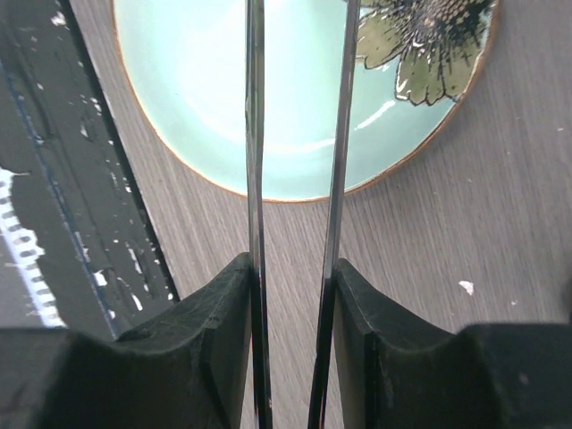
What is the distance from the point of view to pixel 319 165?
0.700ft

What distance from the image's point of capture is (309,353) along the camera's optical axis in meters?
0.264

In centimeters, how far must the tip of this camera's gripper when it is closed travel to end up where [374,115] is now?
10.1

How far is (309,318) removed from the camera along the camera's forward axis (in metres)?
0.257

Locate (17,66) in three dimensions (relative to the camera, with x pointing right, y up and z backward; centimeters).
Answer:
(-18.2, 10.0, -26.7)

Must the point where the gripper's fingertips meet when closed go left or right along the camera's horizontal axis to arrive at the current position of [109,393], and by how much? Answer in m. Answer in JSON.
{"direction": "left", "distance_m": 0.021}

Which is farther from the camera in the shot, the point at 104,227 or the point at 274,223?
the point at 104,227

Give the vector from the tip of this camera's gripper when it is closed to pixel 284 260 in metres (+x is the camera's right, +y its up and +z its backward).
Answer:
(-0.003, -0.010, -0.102)

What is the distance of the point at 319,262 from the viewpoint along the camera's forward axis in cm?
24.5

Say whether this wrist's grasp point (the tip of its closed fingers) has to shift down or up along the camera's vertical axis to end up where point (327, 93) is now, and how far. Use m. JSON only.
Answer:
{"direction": "up", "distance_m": 0.086}

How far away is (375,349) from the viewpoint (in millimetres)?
62

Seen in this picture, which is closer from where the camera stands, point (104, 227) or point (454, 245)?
point (454, 245)

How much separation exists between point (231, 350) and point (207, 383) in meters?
0.024

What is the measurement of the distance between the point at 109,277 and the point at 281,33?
21.1cm

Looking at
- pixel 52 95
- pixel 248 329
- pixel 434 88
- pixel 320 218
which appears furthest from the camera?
pixel 52 95

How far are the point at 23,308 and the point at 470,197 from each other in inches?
13.72

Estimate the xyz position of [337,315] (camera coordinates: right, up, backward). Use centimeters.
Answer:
(1.5, -3.0, -11.4)

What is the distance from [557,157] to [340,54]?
0.126 meters

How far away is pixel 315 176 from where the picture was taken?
213mm

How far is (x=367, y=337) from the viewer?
0.070 meters

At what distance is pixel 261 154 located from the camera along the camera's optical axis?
0.730 ft

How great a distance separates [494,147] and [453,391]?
0.196 m

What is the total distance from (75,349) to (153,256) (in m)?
0.255

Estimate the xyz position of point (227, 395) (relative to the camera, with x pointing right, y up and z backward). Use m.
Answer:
(-0.013, -0.041, -0.087)

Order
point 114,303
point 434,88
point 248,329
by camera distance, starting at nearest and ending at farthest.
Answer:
point 248,329 < point 434,88 < point 114,303

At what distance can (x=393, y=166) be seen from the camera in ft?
0.645

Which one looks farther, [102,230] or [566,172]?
[102,230]
